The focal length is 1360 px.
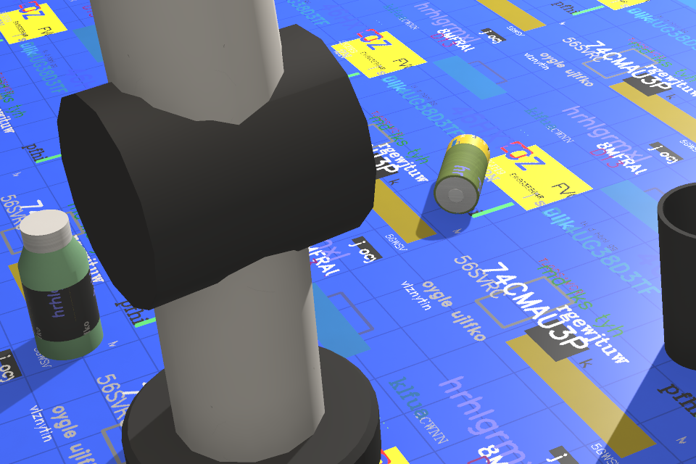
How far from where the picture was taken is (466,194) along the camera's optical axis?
38.16 inches

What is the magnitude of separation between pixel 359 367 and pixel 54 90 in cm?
49.2

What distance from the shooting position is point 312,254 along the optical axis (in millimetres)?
949

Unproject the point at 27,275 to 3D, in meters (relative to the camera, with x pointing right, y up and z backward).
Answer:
(-0.197, -0.027, -0.835)

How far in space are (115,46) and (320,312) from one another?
1.053 ft

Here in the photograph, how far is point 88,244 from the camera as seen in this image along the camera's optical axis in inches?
38.57

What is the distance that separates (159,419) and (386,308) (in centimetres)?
19.4

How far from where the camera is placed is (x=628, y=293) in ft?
2.90

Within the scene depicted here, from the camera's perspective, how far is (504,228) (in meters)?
0.96

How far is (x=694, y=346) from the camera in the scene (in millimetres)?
804

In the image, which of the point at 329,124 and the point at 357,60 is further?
the point at 357,60

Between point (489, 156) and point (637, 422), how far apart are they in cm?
29.4

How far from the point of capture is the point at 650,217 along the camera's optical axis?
37.80 inches

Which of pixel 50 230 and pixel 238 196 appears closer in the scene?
pixel 238 196

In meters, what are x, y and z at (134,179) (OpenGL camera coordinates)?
(-0.094, 0.023, -0.598)

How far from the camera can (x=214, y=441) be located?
0.72m

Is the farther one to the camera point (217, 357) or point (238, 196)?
point (217, 357)
